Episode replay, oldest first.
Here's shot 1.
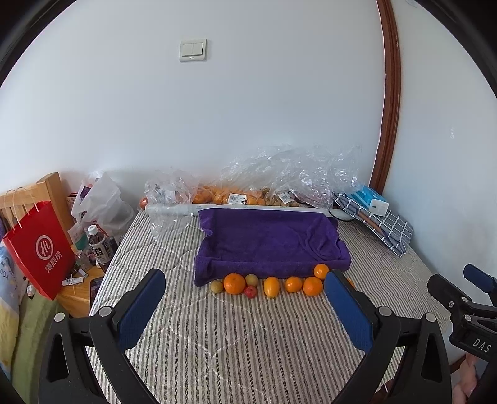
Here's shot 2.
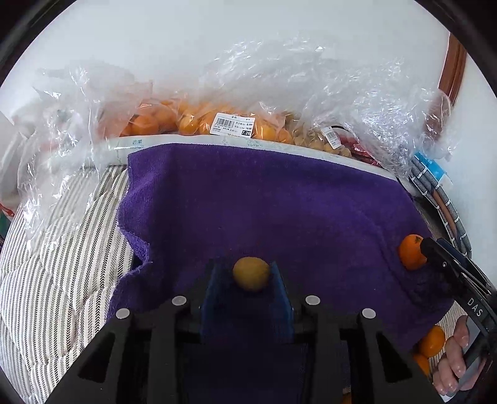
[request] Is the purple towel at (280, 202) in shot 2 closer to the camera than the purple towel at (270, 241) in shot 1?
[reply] Yep.
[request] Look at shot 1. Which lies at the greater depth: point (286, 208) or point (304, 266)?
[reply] Point (286, 208).
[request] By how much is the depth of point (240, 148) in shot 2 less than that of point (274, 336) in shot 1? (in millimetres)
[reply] 85 mm.
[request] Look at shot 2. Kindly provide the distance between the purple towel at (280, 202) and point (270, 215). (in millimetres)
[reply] 21 mm.
